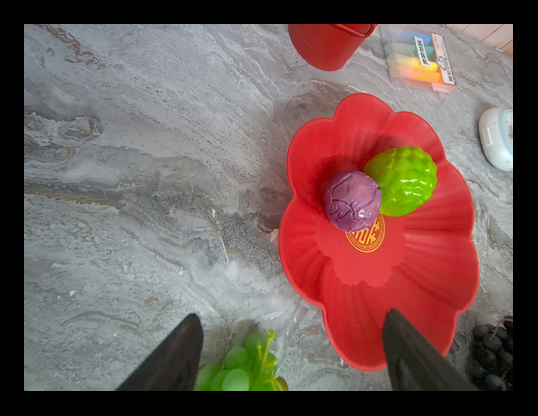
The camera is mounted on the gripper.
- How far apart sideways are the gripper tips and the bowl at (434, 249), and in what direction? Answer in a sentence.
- Compared with the fingertips, the bowl at (434, 249) sits off to the side by 178 mm to the right.
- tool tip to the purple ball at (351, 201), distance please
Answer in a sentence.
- The distance separating the purple ball at (351, 201) from the fingertips is 146 mm.
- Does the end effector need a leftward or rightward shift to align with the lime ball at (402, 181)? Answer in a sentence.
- In the photo, the lime ball at (402, 181) is found to the right of the gripper.
